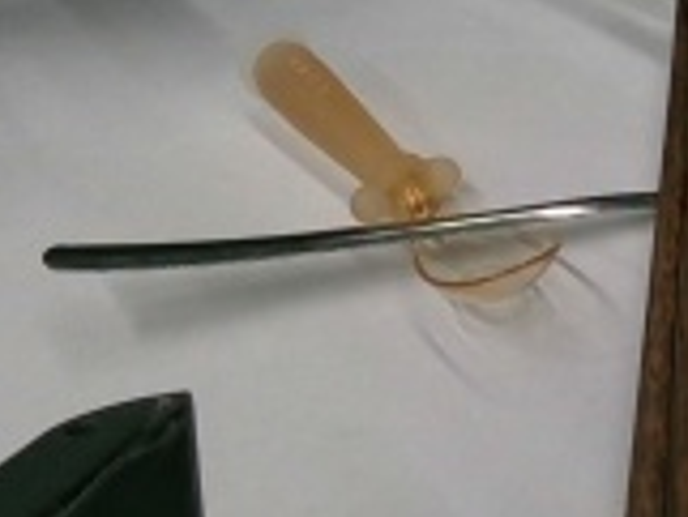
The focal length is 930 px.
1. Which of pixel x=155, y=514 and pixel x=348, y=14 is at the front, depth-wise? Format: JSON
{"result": "pixel x=155, y=514"}
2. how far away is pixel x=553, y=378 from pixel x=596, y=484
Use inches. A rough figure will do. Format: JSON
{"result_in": 1}
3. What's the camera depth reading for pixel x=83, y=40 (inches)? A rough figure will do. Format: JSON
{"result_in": 13}
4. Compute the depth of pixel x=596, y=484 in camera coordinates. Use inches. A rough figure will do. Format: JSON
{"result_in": 6}
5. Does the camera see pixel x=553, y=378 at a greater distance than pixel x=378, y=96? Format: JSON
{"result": false}
